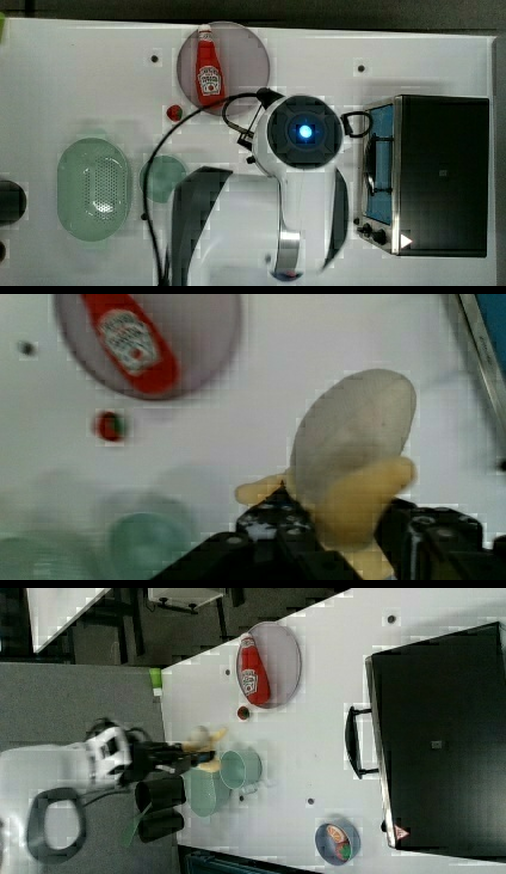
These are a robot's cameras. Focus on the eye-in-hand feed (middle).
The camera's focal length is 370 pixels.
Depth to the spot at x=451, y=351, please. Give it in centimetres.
About 53 cm

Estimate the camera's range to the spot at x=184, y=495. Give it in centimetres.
About 52 cm

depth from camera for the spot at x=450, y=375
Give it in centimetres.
About 53 cm

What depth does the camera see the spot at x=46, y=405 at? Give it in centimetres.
About 52 cm

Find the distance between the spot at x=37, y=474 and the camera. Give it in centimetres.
About 52 cm

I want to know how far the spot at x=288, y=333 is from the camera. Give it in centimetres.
About 53 cm

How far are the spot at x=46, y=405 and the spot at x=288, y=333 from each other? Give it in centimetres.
About 36 cm

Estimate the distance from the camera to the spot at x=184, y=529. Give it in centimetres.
About 52 cm

